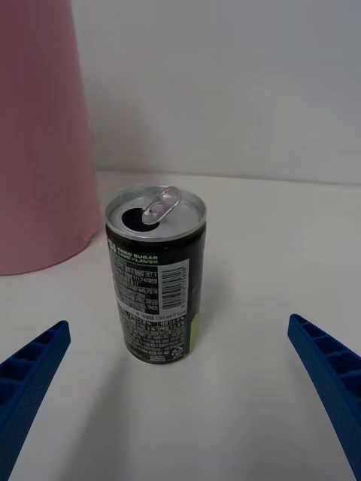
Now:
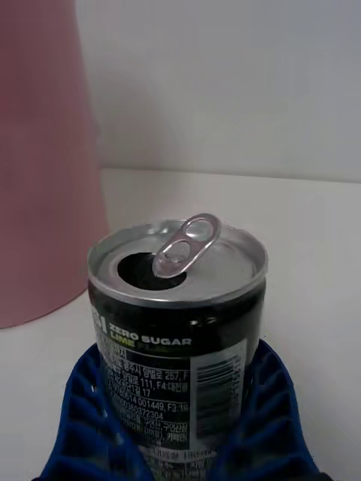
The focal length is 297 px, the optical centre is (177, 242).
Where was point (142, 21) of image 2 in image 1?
[126, 54]
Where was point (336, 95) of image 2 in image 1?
[277, 112]
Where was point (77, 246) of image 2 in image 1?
[72, 215]
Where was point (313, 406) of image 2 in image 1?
[233, 318]
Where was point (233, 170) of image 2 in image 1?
[201, 171]
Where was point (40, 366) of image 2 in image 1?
[44, 296]
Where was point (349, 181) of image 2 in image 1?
[294, 180]
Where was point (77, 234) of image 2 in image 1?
[72, 205]
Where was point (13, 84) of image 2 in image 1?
[36, 100]
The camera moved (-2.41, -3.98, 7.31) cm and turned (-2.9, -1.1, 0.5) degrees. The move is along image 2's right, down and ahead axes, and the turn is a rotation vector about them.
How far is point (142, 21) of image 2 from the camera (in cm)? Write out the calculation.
Same point in image 1: (126, 54)
Lens distortion: too large to triangulate
Depth ≈ 26.7 cm
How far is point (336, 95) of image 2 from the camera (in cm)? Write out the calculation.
Same point in image 1: (277, 112)
Lens distortion: small
Without the rotation = (277, 112) rotated by (2.9, 1.1, -0.5) degrees = (285, 92)
Parallax in x = 285 - 336 = -51 px
Pixels from centre = 285 - 177 = 108 px
Depth = (focal length × move right - pixels from centre × move ahead) / parallax = (297 × (-2.41) - 108 × 7.31) / (-51) = (-715.77 - 789.48) / (-51) = -1505.25 / (-51) = 29.5 cm
